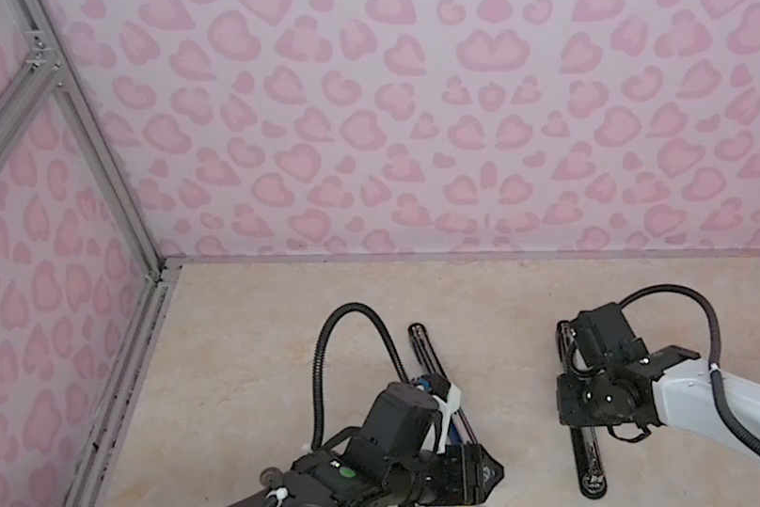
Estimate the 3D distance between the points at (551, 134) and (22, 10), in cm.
72.6
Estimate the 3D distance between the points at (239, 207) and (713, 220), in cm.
80.8
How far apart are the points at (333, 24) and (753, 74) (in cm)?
59.8
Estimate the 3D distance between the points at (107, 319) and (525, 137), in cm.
72.5
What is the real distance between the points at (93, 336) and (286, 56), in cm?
52.1
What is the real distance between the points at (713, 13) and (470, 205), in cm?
45.2
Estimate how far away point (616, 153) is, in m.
1.106
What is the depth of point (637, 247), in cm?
125.9
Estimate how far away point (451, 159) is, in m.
1.116
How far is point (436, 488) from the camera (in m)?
0.754
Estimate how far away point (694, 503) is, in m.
0.942
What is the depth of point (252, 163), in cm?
110.6
